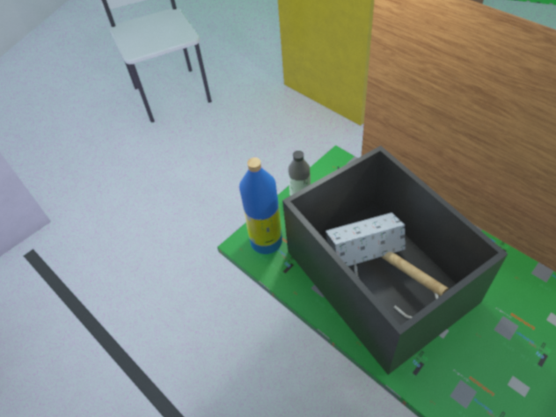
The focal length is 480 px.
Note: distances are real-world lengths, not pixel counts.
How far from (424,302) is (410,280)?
0.216 feet

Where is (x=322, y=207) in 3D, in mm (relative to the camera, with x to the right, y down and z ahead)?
(113, -4, 1209)

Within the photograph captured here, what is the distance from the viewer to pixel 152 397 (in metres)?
0.699

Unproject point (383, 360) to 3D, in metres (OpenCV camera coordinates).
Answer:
(0.230, 0.330, 1.045)

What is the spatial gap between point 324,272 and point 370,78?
680 millimetres

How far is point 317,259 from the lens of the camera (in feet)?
3.609

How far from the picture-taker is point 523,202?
4.382 feet

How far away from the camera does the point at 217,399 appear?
1.933 metres

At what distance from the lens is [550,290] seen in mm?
1157

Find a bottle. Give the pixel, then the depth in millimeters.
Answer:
(298, 172), 1274 millimeters

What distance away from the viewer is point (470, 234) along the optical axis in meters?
1.037

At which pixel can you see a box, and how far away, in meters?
[367,238], 1.145 meters

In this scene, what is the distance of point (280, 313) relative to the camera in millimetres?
2136

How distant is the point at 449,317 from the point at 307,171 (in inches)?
20.00

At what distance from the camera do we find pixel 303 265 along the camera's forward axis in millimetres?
1221

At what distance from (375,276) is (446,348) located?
0.777 ft
